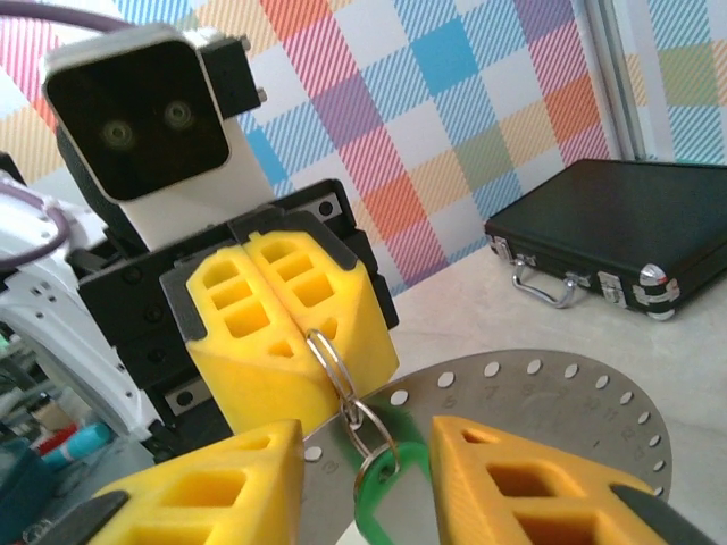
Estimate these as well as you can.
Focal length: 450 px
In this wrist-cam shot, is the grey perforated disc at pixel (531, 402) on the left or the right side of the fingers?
right
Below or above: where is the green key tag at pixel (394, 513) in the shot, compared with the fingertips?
below
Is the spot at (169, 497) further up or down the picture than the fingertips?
down
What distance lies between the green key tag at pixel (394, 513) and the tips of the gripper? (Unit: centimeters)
2.6
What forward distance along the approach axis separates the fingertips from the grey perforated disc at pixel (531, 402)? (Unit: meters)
0.017
